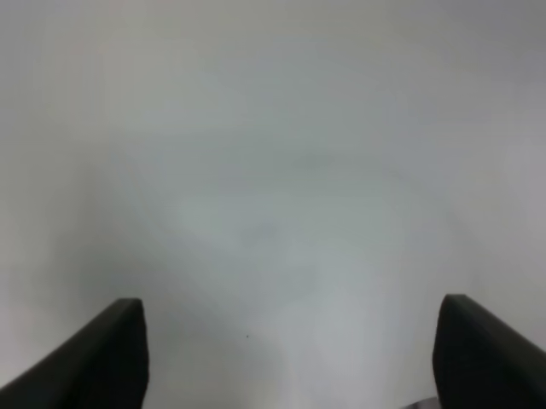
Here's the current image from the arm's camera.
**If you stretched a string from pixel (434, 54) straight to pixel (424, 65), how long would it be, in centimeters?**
Approximately 0.7 centimeters.

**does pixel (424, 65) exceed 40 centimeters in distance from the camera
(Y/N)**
N

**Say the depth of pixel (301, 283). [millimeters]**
304 millimeters from the camera.

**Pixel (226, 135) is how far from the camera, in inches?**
Around 10.6 inches.

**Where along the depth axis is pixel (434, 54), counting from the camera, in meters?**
Around 0.254 meters.

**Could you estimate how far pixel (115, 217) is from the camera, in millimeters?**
About 290 millimeters.

